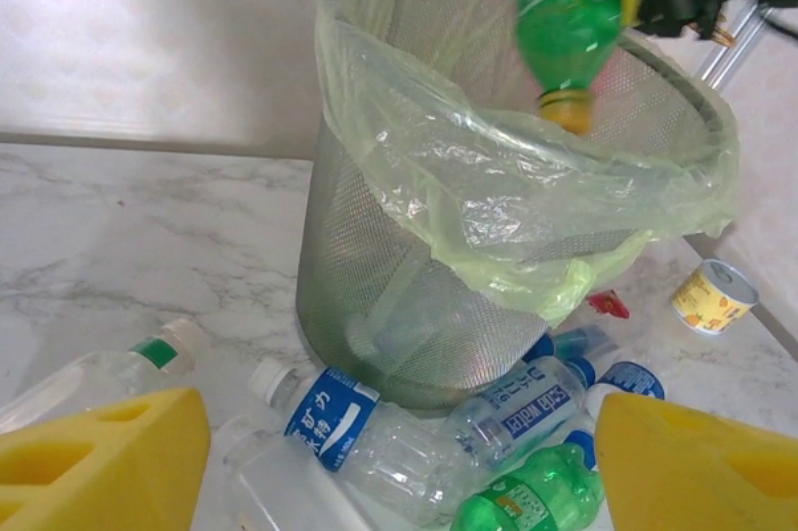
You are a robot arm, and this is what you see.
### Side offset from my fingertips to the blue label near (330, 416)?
0.050 m to the left

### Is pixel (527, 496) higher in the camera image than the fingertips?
no

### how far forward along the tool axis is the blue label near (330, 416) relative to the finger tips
0.183 m

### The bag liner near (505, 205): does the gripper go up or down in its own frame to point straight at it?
down

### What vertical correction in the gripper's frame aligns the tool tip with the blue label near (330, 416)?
0.196 m down

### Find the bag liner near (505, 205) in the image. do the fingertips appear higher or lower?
lower

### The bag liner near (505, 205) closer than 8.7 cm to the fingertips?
no

